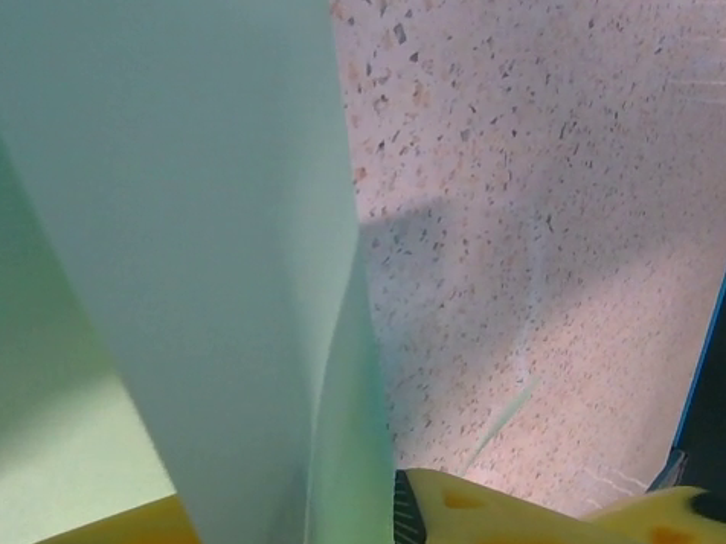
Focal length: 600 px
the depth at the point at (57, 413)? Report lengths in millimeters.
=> Approx. 94 mm
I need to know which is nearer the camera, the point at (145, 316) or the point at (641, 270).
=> The point at (145, 316)
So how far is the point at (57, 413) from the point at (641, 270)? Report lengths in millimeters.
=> Approx. 315 mm
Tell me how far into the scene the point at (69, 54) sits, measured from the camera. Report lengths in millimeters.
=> Approx. 80 mm
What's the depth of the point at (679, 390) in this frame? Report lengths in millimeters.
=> Approx. 532 mm
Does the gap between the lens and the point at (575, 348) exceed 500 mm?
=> No
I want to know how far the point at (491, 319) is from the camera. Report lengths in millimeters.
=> Approx. 210 mm
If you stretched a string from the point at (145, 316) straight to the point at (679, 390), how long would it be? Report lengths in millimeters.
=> Approx. 543 mm
